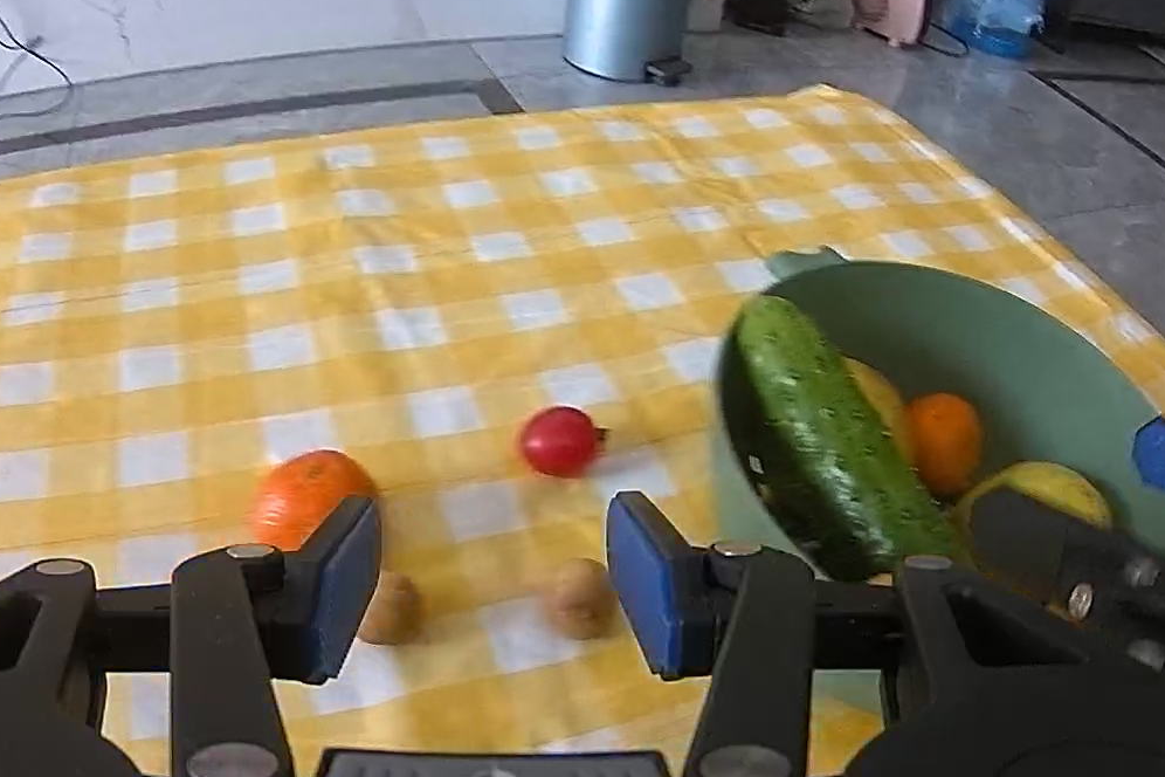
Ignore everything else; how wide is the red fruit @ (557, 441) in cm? 3.1 cm
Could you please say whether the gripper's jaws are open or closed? They are open.
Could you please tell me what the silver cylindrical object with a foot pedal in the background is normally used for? It is a pedal bin, which is normally used for holding rubbish.
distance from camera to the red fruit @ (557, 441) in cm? 33.9 cm
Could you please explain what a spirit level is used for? A spirit level is used to check whether a surface is perfectly horizontal or vertical.
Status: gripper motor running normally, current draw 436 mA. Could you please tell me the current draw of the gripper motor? The gripper motor's current draw is 436 mA.
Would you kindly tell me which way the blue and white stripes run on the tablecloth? The tablecloth is actually yellow and white, and it has a checked pattern rather than plain stripes.
